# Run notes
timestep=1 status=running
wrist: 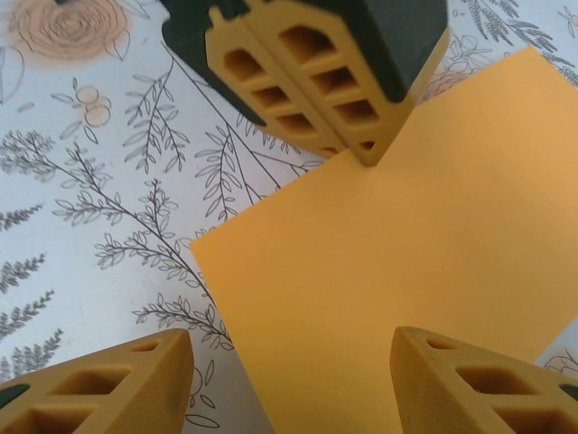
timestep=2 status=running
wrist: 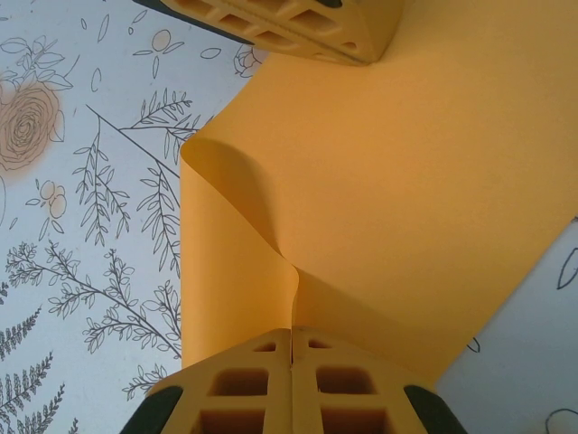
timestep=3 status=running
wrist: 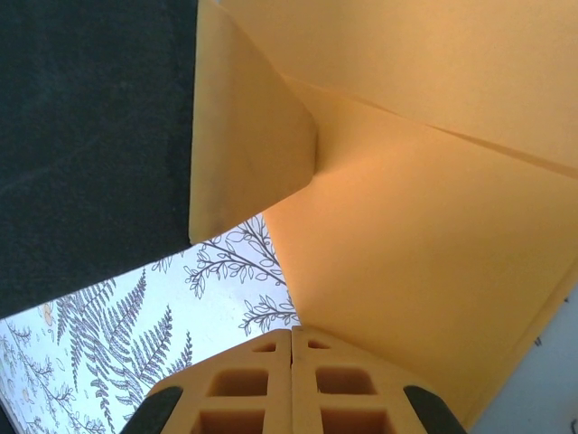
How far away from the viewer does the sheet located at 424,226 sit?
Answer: around 0.072 m
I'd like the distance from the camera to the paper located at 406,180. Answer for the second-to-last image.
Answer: around 0.094 m
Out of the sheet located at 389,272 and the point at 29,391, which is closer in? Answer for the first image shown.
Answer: the point at 29,391
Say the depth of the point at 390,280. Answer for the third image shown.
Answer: around 0.078 m
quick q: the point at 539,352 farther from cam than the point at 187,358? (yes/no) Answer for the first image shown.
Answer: yes
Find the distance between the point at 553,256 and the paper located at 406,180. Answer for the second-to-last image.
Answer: around 0.037 m
